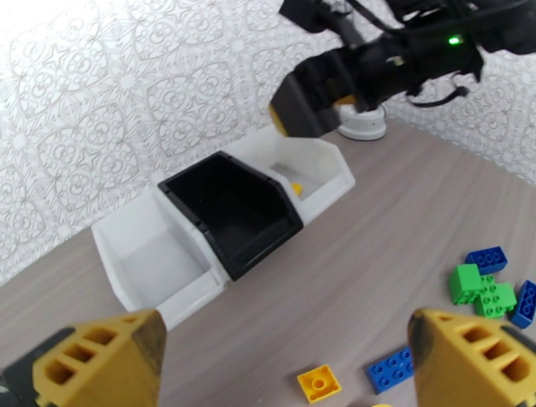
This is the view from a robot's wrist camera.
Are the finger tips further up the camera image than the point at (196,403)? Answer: Yes.
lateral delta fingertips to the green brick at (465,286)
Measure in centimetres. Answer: Estimate: 21.4 cm to the right.
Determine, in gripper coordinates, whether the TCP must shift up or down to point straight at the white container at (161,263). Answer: You'd move down.
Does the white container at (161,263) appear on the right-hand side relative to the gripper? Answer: No.
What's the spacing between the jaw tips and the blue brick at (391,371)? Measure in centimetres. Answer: approx 20.4 cm
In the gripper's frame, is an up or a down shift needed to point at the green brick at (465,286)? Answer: Shift down.
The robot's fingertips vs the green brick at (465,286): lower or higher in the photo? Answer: The robot's fingertips are lower in the photo.
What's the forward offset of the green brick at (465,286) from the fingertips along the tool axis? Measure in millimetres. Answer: Roughly 120 mm.
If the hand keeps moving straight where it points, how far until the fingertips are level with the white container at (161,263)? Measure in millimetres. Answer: 223 mm more.
